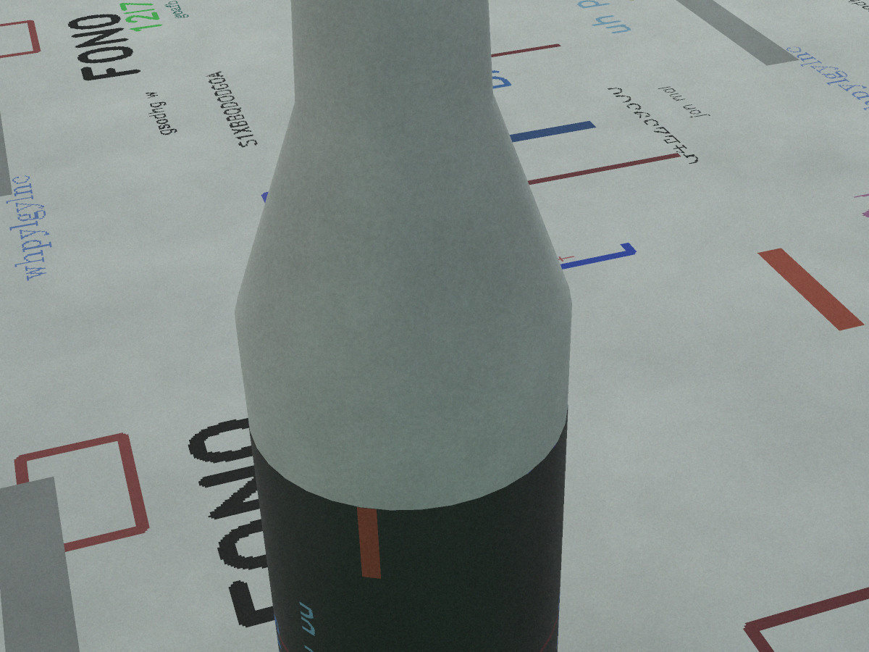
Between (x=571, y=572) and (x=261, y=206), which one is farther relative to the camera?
(x=261, y=206)

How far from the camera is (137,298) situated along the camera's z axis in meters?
0.49

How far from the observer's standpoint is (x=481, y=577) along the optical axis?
234mm

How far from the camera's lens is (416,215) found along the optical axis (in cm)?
20.0

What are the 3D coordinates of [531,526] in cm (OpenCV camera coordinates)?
(1.8, 3.6, 23.6)

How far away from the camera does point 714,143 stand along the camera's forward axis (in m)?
0.58

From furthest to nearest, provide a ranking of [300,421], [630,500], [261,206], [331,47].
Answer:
1. [261,206]
2. [630,500]
3. [300,421]
4. [331,47]

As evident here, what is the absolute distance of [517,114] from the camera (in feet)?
2.00

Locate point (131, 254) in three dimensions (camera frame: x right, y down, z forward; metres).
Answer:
(-0.120, -0.028, 0.514)

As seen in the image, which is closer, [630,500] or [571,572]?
[571,572]

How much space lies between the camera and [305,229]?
0.676ft

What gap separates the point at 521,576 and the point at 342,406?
0.180 feet

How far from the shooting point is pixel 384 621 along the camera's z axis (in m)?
0.24

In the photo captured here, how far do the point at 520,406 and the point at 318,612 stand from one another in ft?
0.19

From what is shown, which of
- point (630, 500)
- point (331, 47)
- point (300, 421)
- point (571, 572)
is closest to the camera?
point (331, 47)

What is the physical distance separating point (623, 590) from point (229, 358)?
168mm

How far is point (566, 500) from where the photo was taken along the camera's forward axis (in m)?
0.39

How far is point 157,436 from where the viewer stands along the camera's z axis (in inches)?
16.56

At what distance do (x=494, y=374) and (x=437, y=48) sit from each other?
0.175ft

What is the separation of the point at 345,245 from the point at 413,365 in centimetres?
2.2

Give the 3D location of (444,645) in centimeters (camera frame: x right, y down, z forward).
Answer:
(0.2, 5.9, 24.1)

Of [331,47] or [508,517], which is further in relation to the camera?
[508,517]

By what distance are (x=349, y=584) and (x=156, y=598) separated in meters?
0.14
